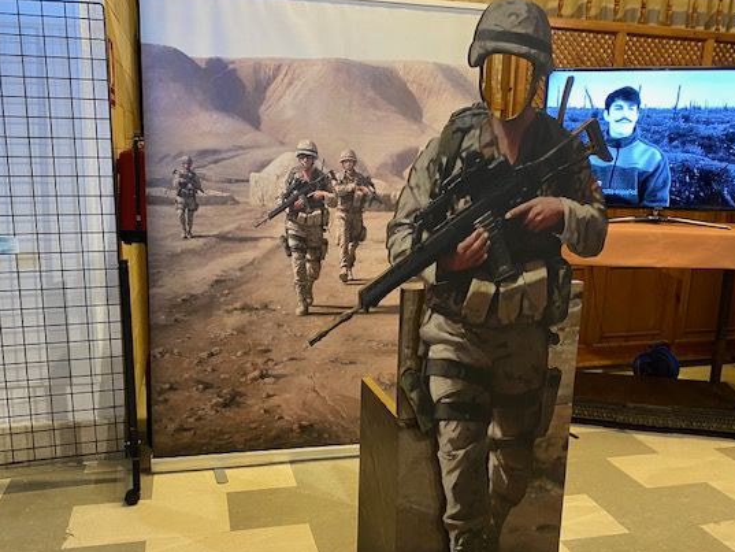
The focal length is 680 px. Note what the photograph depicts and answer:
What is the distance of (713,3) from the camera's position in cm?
408

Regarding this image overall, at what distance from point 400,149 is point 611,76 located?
1.28 metres

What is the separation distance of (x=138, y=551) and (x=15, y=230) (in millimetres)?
1312

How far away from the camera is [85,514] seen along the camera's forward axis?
2.40 meters

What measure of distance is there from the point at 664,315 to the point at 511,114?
10.2ft

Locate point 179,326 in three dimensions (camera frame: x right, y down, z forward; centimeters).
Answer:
(-75, 20, 266)

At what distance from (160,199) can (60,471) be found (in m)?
1.20

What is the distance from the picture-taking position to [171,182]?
254 centimetres

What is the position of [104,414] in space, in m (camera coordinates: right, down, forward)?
(-1.11, 0.58, 2.80)

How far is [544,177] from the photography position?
70.3 inches

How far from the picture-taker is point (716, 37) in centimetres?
401

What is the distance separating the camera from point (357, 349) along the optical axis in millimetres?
2899

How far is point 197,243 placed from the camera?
2614 mm

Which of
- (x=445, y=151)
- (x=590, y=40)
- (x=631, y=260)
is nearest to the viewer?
(x=445, y=151)

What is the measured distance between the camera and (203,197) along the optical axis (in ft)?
8.49

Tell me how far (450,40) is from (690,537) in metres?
2.08

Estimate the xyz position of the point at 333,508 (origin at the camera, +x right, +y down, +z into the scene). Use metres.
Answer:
(-0.13, 0.87, 2.50)

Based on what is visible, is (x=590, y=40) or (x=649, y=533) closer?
(x=649, y=533)

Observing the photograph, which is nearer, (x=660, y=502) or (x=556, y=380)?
(x=556, y=380)

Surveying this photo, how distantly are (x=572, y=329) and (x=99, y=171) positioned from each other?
186cm

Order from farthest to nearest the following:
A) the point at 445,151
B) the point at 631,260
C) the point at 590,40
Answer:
1. the point at 590,40
2. the point at 631,260
3. the point at 445,151

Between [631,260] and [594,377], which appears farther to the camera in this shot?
[594,377]

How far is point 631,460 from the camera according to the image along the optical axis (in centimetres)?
302
